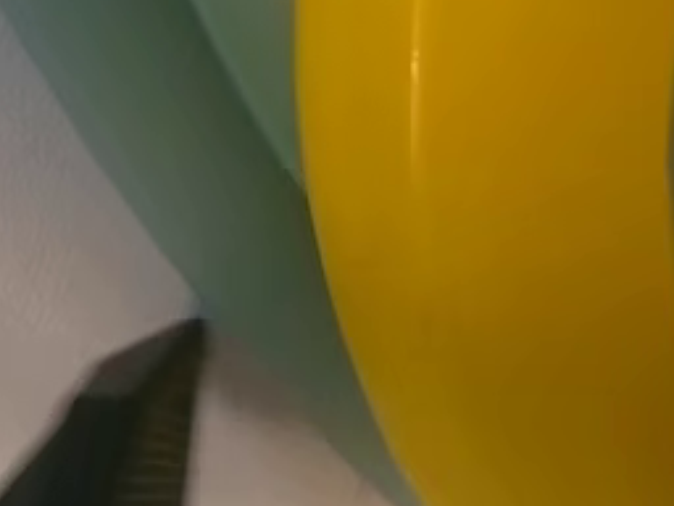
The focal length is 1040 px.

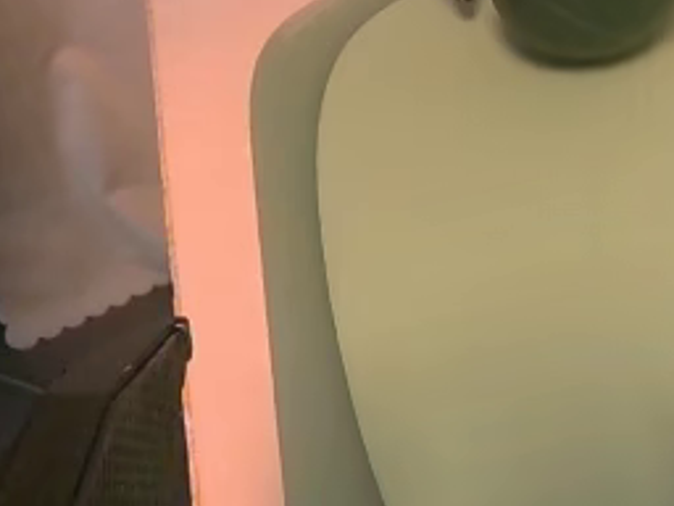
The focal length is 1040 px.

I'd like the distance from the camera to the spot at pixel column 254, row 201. 0.30 m
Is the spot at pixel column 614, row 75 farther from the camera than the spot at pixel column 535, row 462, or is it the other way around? the spot at pixel column 614, row 75
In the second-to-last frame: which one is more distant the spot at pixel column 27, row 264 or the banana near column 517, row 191 the spot at pixel column 27, row 264
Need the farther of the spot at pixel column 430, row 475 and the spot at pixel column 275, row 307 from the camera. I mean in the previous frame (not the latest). the spot at pixel column 275, row 307
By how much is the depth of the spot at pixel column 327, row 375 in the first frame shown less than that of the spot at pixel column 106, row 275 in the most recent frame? 1.06 m
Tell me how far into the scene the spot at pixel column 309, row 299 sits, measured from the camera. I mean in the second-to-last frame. 0.14 m
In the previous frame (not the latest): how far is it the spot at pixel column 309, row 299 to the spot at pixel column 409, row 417 0.04 m
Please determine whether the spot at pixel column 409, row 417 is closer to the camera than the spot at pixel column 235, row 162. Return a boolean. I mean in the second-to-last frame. true
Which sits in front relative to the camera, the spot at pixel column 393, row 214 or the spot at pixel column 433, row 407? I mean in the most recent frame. the spot at pixel column 433, row 407
